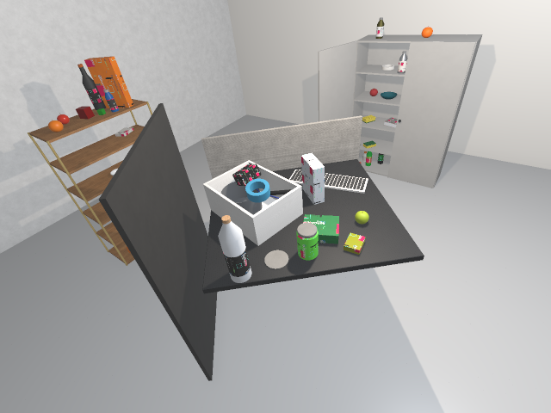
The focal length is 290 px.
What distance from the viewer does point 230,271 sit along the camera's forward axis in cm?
113.3

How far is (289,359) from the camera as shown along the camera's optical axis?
1698 millimetres

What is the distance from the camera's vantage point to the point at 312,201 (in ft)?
4.938

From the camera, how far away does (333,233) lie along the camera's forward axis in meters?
1.256

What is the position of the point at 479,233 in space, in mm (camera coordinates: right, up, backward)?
(1642, -218, -2308)

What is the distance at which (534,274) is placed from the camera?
6.468 ft

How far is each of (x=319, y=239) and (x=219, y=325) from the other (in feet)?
3.509

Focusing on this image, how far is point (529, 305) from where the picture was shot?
1810mm

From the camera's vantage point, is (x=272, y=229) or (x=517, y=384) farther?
(x=517, y=384)

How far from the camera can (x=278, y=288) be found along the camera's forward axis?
209.1 cm

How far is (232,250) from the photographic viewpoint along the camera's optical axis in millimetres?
1042

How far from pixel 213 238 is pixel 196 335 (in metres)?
0.539

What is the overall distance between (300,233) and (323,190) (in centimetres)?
40.4

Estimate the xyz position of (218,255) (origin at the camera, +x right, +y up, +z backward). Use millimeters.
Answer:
(-257, -222, -1288)

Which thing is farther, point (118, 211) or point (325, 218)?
point (325, 218)

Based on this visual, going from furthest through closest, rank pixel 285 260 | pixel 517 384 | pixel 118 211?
1. pixel 517 384
2. pixel 285 260
3. pixel 118 211

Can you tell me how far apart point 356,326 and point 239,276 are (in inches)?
41.61

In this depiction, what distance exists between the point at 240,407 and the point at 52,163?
1980 mm

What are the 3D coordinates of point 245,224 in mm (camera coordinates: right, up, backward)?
(-134, -84, -1300)

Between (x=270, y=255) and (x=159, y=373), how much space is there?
1.122 meters

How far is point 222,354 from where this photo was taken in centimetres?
175.7

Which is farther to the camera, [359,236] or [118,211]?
[359,236]

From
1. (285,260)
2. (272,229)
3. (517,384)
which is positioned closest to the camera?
(285,260)
